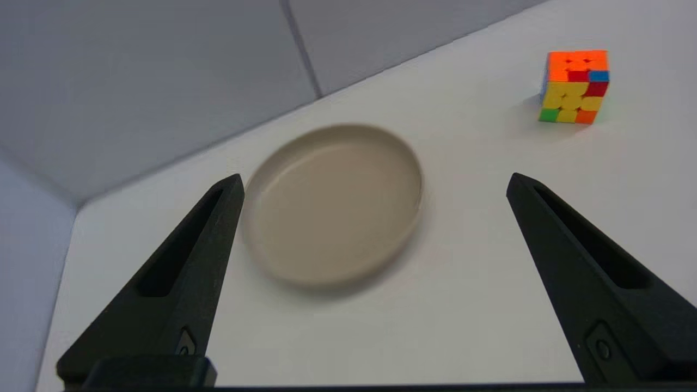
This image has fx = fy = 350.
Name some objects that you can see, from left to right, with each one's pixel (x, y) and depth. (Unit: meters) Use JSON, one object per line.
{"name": "beige plate", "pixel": [334, 205], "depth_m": 0.399}
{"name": "Rubik's cube", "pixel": [575, 84], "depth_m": 0.355}

